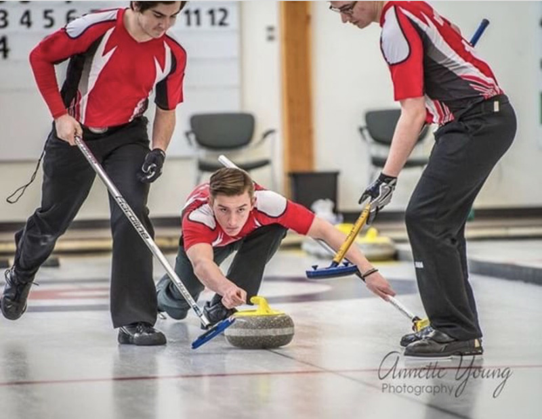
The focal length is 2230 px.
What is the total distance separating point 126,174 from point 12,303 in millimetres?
1022

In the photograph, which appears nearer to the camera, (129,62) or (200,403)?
(200,403)

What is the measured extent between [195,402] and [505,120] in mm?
1744

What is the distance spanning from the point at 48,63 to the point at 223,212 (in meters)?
0.85

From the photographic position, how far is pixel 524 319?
8952mm

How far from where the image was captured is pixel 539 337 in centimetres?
784

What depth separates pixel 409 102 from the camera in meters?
6.69

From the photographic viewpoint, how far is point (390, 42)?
6671mm

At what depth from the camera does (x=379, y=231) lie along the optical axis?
19.5m

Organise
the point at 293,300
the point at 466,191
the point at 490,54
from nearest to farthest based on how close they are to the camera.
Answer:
the point at 466,191 → the point at 293,300 → the point at 490,54

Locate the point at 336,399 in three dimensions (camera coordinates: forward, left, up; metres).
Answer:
(5.62, -0.16, -0.48)

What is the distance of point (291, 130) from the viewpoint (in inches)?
815

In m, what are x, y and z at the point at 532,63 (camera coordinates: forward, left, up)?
(21.21, -2.49, 1.39)

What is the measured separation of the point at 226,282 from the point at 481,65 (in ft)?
3.61

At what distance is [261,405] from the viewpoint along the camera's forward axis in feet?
18.0

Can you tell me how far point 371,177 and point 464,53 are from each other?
44.7 ft

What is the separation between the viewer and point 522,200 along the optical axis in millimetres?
21485

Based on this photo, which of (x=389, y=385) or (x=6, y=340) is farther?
(x=6, y=340)

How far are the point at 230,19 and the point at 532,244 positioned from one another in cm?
450

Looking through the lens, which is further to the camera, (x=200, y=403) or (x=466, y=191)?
(x=466, y=191)

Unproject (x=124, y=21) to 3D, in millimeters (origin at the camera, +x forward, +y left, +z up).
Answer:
(7689, 503, 647)

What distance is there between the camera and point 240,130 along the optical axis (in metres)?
20.1

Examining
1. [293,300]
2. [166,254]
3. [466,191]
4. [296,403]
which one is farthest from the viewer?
[166,254]
